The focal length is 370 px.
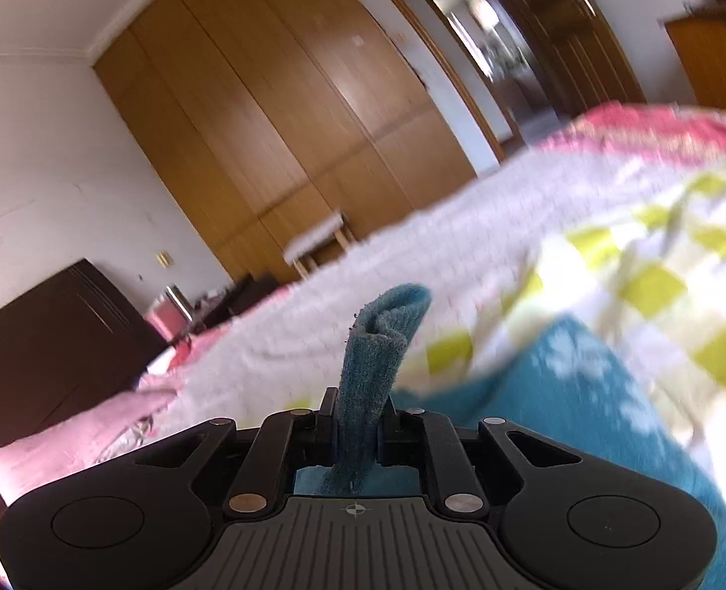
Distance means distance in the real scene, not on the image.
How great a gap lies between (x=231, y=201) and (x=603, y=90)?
251.8 centimetres

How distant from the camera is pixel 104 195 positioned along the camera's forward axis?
1.597m

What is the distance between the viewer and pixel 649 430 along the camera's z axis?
0.463 feet

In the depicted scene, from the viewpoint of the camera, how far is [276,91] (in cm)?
183.1

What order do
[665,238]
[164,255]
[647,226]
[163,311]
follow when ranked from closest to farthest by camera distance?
[665,238] → [647,226] → [163,311] → [164,255]

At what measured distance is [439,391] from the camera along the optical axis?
11.84 inches

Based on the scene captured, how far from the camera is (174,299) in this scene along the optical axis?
1487mm

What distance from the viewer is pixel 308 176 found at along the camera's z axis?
203.4cm

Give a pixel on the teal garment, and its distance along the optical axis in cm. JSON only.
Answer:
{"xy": [376, 351], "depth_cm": 9.5}

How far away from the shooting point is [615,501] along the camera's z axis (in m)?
0.049

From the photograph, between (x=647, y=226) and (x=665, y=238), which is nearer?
(x=665, y=238)

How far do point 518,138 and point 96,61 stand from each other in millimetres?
3928

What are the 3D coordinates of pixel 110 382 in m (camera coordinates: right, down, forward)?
(-0.918, 0.314, 1.081)

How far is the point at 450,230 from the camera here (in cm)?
71.7

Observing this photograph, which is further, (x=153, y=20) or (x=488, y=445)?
(x=153, y=20)

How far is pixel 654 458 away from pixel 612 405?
43 mm

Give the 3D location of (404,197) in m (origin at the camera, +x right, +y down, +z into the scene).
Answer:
(0.236, -0.558, 2.050)

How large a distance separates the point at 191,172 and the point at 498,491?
2439 millimetres
